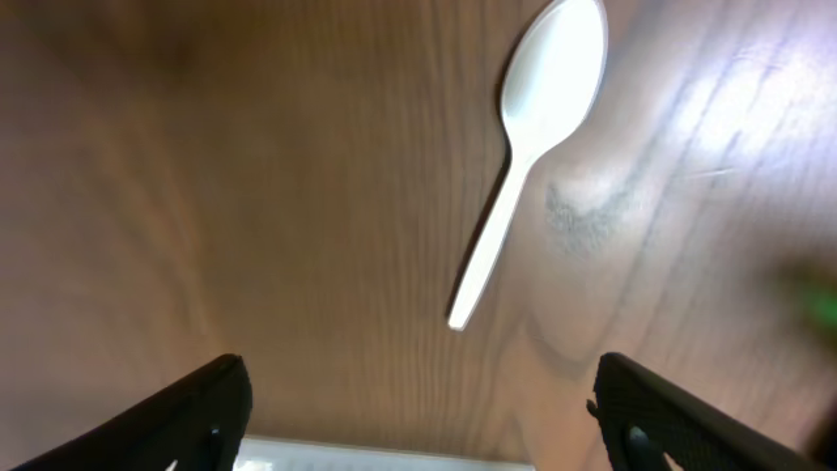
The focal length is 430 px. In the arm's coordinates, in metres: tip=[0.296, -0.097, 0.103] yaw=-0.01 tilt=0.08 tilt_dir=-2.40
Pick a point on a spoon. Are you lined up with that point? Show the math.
Spoon: at (556, 67)
Where the gripper would land: (430, 189)
Error right in the image ≈ 0.049 m
Error up in the image ≈ 0.055 m
Image right, in the arm's axes = (cos(yaw), sin(yaw)) = (cos(-0.01), sin(-0.01)) = (1.000, -0.010)
Image up, in the arm's axes = (-sin(yaw), cos(yaw)) = (0.010, 1.000)
Move = error right · image right + error up · image up = 0.049 · (1.000, -0.010) + 0.055 · (0.010, 1.000) = (0.050, 0.055) m
Goal = tip + move = (0.296, -0.097) + (0.050, 0.055) = (0.346, -0.042) m
Distance to move = √(0.050² + 0.055²) = 0.074 m
Lined up (within 0.02 m)? 0.074 ≥ 0.02, so no
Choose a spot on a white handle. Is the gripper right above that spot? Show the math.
White handle: at (489, 244)
Where the gripper would land: (430, 189)
Error right in the image ≈ 0.029 m
Error up in the image ≈ -0.029 m
Image right, in the arm's axes = (cos(yaw), sin(yaw)) = (cos(-0.01), sin(-0.01)) = (1.000, -0.010)
Image up, in the arm's axes = (-sin(yaw), cos(yaw)) = (0.010, 1.000)
Move = error right · image right + error up · image up = 0.029 · (1.000, -0.010) + (-0.029) · (0.010, 1.000) = (0.029, -0.029) m
Goal = tip + move = (0.296, -0.097) + (0.029, -0.029) = (0.325, -0.126) m
Distance to move = √(0.029² + (-0.029)²) = 0.041 m
Lined up (within 0.02 m)? 0.041 ≥ 0.02, so no
